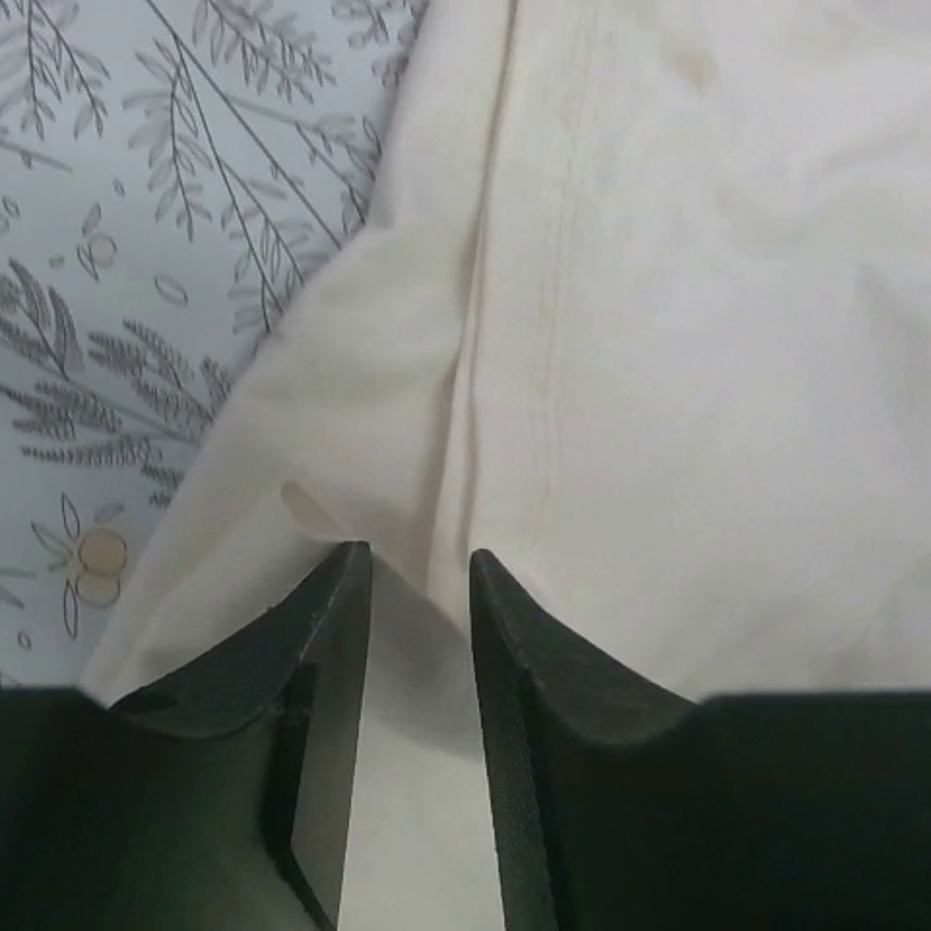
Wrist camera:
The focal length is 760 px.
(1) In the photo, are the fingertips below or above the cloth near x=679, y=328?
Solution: below
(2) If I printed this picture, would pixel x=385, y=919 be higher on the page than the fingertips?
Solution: no
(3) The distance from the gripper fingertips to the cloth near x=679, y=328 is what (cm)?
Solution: 9.3 cm
